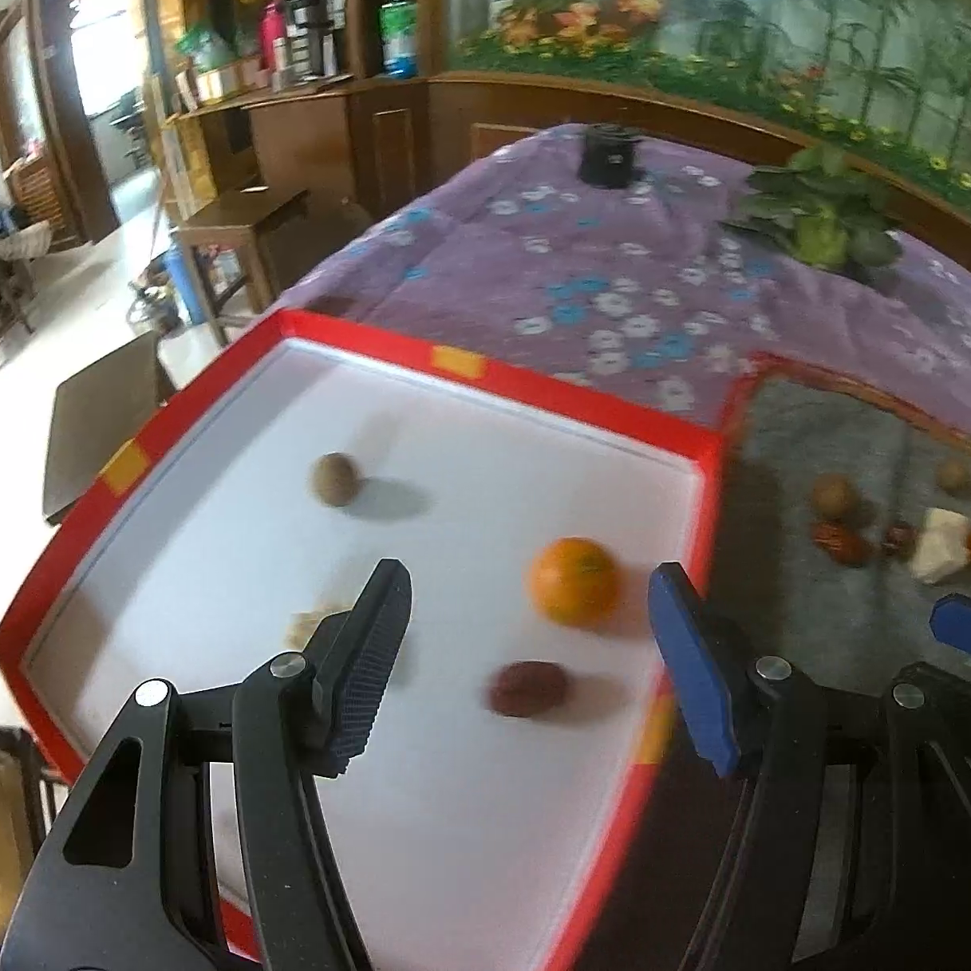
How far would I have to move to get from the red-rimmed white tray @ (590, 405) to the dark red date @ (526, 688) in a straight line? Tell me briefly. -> Around 13.5 cm.
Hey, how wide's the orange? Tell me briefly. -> 3.4 cm or so.
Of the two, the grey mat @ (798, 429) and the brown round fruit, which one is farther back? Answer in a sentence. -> The grey mat is further away.
